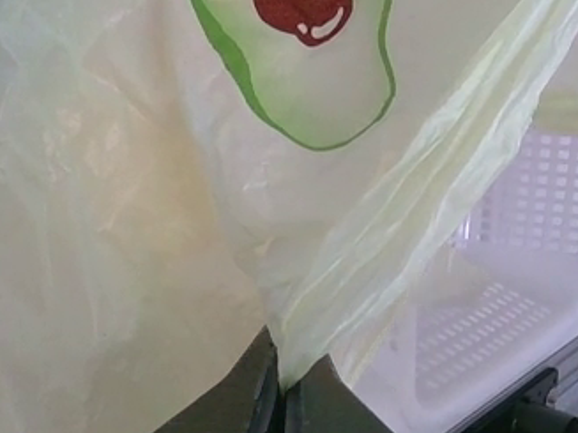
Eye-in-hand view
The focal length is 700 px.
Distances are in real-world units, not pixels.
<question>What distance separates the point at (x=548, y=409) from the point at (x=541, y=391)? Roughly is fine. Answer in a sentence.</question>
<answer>The direct distance between the point at (x=548, y=409) and the point at (x=541, y=391) works out to 5 cm.</answer>
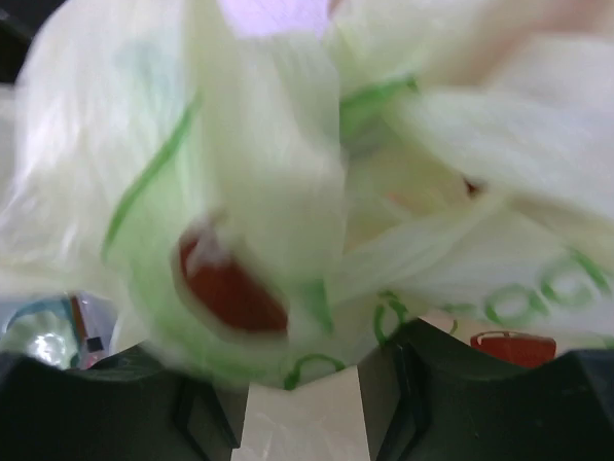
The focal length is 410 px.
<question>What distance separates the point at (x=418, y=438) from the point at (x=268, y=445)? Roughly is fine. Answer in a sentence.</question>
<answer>The direct distance between the point at (x=418, y=438) and the point at (x=268, y=445) works out to 36 cm.</answer>
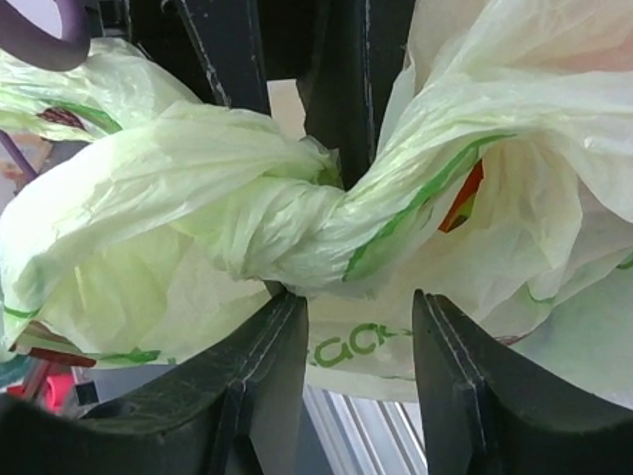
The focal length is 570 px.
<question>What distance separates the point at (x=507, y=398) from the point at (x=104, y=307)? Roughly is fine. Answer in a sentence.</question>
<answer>The direct distance between the point at (x=507, y=398) and the point at (x=104, y=307) works out to 10 cm.</answer>
